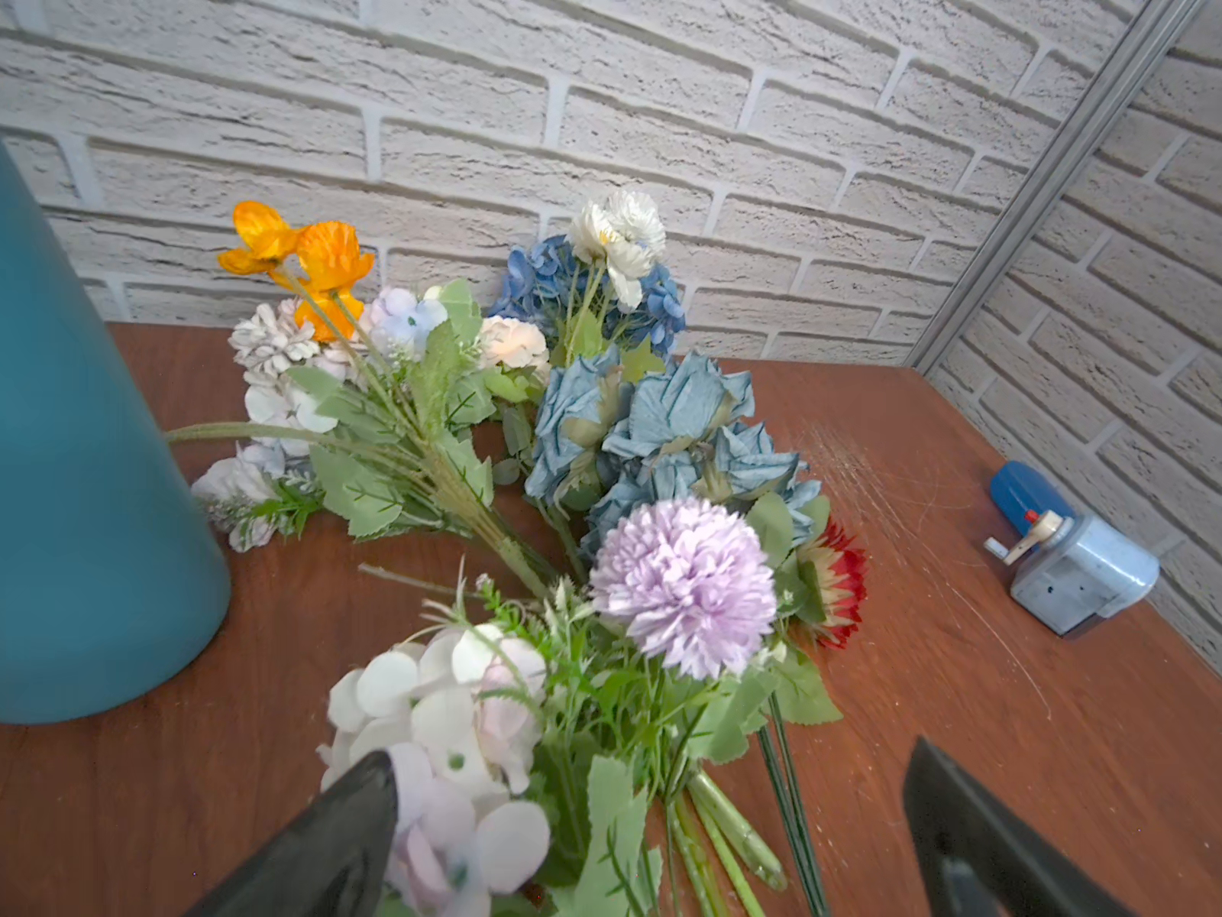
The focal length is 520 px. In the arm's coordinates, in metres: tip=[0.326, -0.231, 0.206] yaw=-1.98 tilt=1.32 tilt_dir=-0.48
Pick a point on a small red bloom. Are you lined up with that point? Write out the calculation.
Small red bloom: at (842, 562)
Spot straight below the gripper: (572, 881)
Offset right in the image: about 0.164 m
Offset up in the image: about 0.178 m
Image right, in the arm's axes = (cos(yaw), sin(yaw)) = (cos(-1.98), sin(-1.98)) = (-0.398, -0.917)
Image up, in the arm's axes = (-sin(yaw), cos(yaw)) = (0.917, -0.398)
Move = offset right * image right + offset up * image up = 0.164 * (-0.398, -0.917) + 0.178 * (0.917, -0.398) = (0.098, -0.221) m
New position = tip + move = (0.326, -0.231) + (0.098, -0.221) = (0.424, -0.452) m
Distance to move = sqrt(0.098^2 + (-0.221)^2) = 0.242 m
Lined up (within 0.02 m)? 0.242 >= 0.02, so no
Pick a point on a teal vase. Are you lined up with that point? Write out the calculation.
Teal vase: at (78, 558)
Spot straight below the gripper: (572, 881)
Offset right in the image: about -0.188 m
Offset up in the image: about 0.082 m
Image right, in the arm's axes = (cos(yaw), sin(yaw)) = (cos(-1.98), sin(-1.98)) = (-0.398, -0.917)
Image up, in the arm's axes = (-sin(yaw), cos(yaw)) = (0.917, -0.398)
Move = offset right * image right + offset up * image up = -0.188 * (-0.398, -0.917) + 0.082 * (0.917, -0.398) = (0.150, 0.140) m
New position = tip + move = (0.326, -0.231) + (0.150, 0.140) = (0.476, -0.091) m
Distance to move = sqrt(0.150^2 + 0.140^2) = 0.205 m
Lined up (within 0.02 m)? 0.205 >= 0.02, so no
